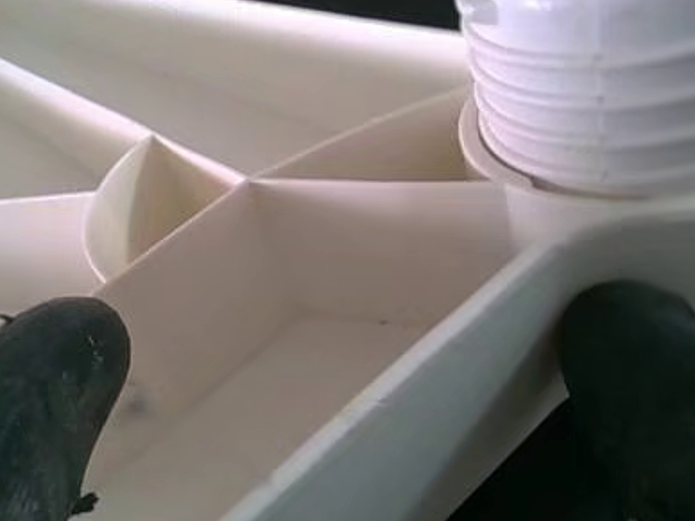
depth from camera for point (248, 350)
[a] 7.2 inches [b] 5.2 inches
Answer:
b
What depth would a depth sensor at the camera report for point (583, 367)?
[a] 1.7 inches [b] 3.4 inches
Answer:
b
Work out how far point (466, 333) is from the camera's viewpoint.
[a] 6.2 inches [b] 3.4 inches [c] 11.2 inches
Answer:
b
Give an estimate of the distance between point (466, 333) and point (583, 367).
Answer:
0.5 inches.
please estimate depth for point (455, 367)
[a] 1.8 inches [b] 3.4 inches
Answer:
b
